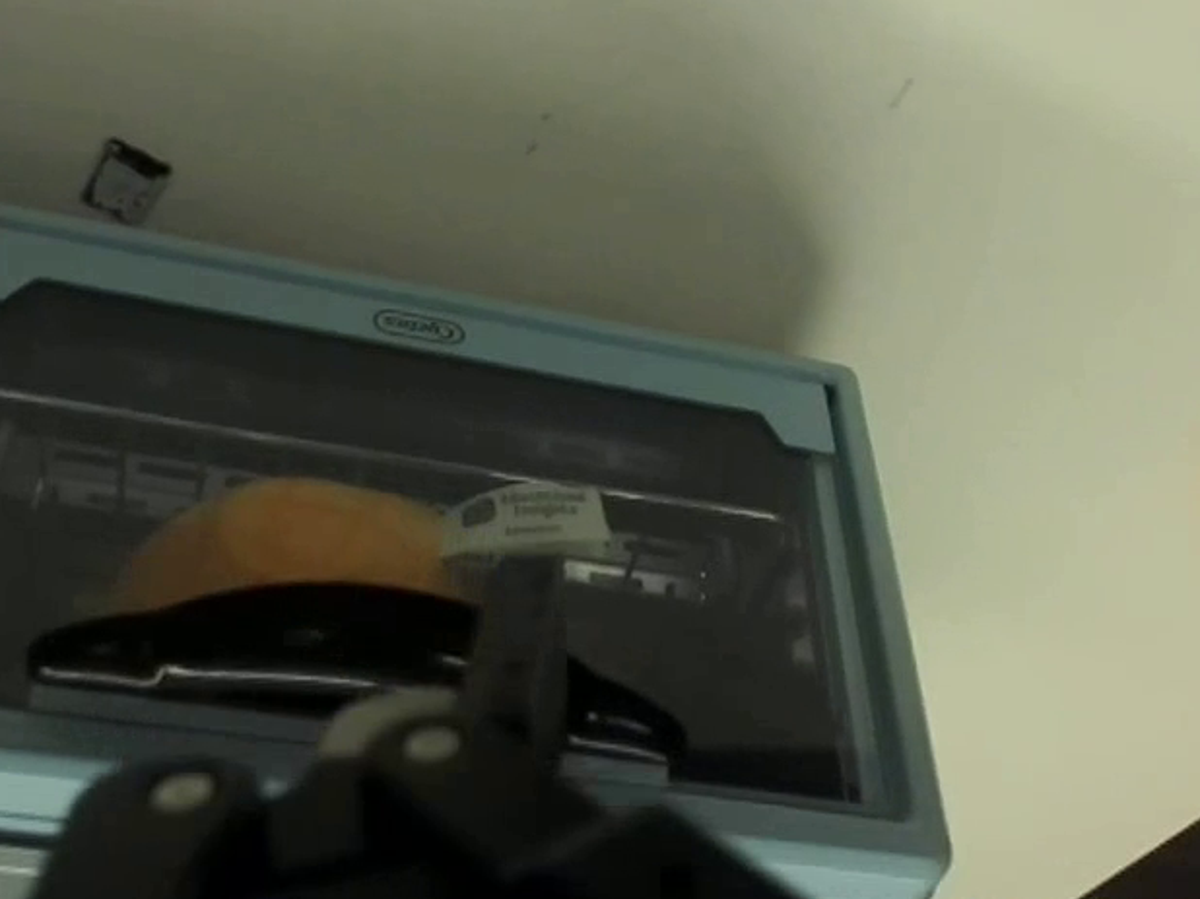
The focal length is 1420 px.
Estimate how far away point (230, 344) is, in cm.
37.1
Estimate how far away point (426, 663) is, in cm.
28.6
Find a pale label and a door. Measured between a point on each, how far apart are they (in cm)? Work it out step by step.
Pale label: pixel (531, 519), depth ≈ 35.0 cm
Door: pixel (272, 399), depth ≈ 36.3 cm
Gap in the image plane ≈ 7.3 cm
Depth gap = 36.3 - 35.0 = 1.3 cm
Total distance = sqrt(gap in the image plane^2 + depth gap^2) = sqrt(7.3^2 + 1.3^2) = 7.4 cm
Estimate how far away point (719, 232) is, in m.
0.431
